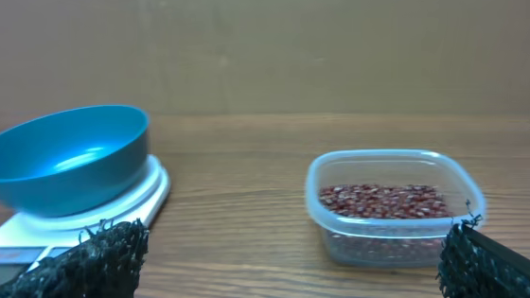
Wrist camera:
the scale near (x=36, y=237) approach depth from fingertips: 16.1 cm
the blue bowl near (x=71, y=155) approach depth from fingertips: 27.4 cm
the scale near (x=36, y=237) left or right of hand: Left
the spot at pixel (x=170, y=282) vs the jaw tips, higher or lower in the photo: Lower
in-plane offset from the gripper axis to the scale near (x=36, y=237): Left by 26.7 cm / down by 16.1 cm
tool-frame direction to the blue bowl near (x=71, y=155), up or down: Down
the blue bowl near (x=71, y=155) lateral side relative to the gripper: Left
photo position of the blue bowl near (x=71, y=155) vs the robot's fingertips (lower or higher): Higher
